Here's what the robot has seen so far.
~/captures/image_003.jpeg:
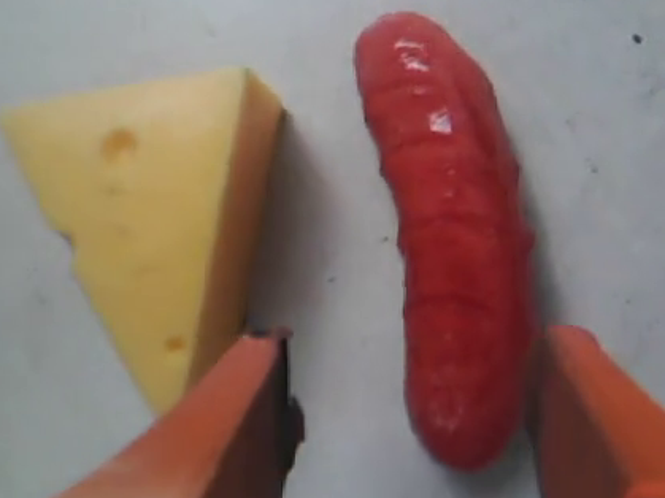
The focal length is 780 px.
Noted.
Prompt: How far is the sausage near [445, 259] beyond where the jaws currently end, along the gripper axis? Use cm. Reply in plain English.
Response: The sausage near [445, 259] is 3.6 cm ahead.

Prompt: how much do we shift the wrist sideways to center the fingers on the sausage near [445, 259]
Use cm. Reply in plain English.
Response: For the sausage near [445, 259]: 0.6 cm right.

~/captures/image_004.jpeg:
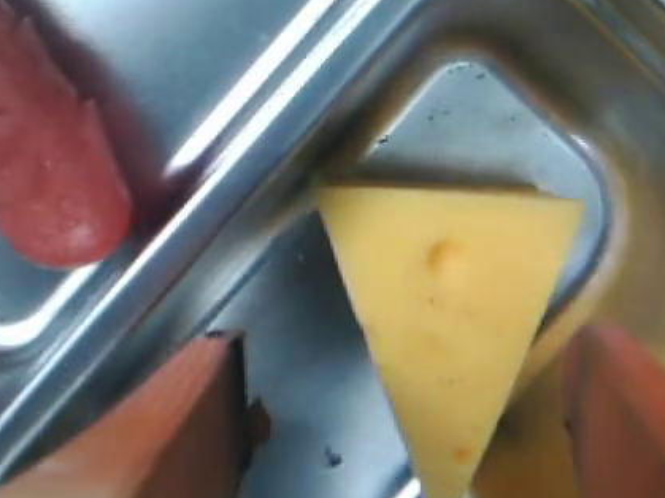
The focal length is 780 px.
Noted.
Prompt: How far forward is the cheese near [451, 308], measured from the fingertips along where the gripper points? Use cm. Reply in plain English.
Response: Roughly 3.2 cm ahead of the tips.

